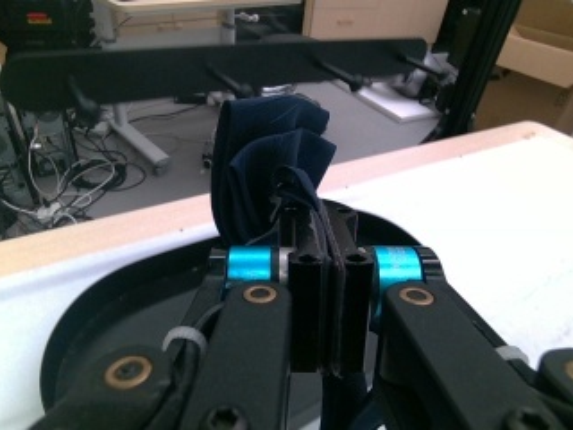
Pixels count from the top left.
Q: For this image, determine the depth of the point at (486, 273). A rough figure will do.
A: around 37 cm
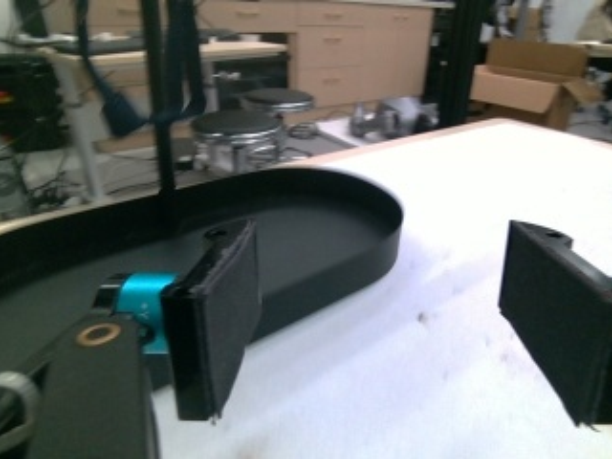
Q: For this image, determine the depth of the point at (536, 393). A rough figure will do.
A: around 19 cm
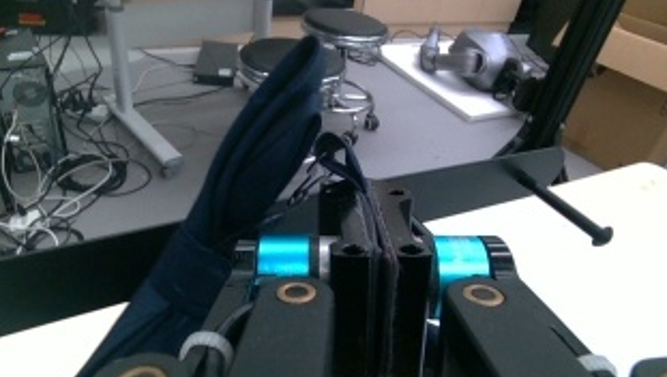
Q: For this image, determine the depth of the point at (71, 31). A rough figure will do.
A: around 234 cm
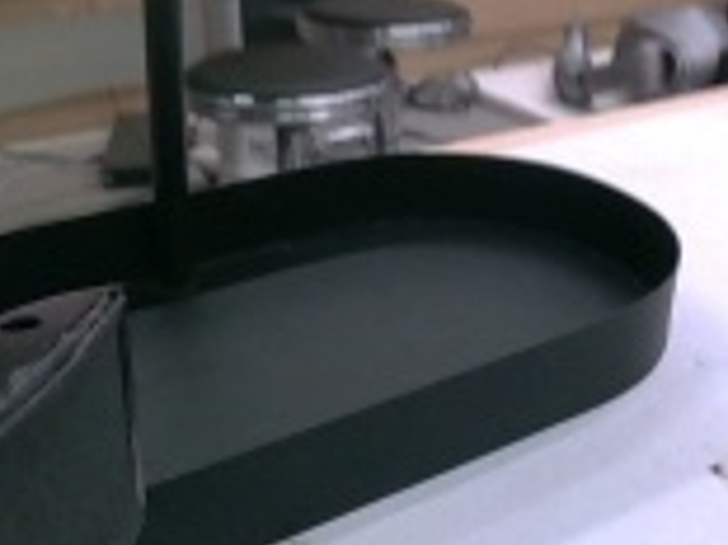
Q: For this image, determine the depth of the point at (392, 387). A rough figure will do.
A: around 31 cm
